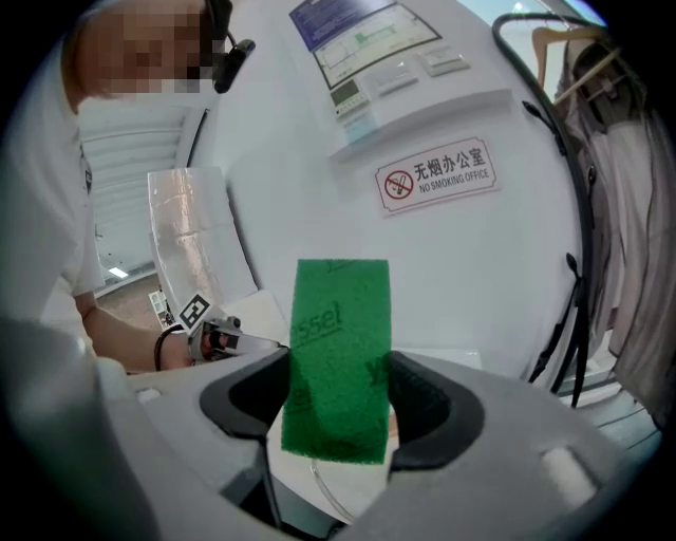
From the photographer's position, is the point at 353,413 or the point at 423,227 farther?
the point at 423,227

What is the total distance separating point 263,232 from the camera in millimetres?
649

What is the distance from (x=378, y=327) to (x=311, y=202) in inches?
18.51

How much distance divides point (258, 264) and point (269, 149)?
1.696 feet

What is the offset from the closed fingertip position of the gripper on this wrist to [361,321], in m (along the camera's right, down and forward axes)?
(0.022, -0.018, -0.002)

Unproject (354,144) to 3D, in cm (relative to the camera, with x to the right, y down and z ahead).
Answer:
(3.5, -29.9, 32.1)

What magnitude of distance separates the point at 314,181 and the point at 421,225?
13.29 inches

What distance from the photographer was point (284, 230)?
577 millimetres

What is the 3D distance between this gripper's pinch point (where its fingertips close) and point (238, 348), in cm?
18.7

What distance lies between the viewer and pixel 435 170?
28.0 centimetres

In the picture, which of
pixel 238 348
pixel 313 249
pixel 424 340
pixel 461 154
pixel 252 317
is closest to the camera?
pixel 238 348

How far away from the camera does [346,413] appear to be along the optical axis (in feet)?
0.285

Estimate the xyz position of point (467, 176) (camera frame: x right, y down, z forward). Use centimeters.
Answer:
(26.1, -19.1, 24.7)

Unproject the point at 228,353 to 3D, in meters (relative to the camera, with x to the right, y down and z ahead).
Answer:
(-0.172, 0.129, 0.203)

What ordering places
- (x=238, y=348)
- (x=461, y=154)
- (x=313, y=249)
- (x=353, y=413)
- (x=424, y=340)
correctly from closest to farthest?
1. (x=353, y=413)
2. (x=238, y=348)
3. (x=461, y=154)
4. (x=424, y=340)
5. (x=313, y=249)

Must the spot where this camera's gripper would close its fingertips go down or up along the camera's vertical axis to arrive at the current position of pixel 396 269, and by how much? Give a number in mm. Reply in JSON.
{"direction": "up", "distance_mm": 54}

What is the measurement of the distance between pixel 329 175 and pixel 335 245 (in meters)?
0.207

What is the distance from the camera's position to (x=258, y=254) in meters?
0.714

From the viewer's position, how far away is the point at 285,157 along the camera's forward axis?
47.5cm

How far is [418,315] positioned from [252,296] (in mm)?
682

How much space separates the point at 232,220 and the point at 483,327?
105.4 cm

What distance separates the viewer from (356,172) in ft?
1.248

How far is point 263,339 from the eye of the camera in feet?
0.725

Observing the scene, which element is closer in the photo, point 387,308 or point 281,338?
point 387,308

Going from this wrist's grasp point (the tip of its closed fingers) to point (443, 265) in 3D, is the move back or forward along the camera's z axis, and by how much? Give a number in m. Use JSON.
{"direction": "forward", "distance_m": 0.221}

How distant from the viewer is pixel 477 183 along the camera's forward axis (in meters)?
0.238

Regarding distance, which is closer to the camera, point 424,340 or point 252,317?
point 424,340
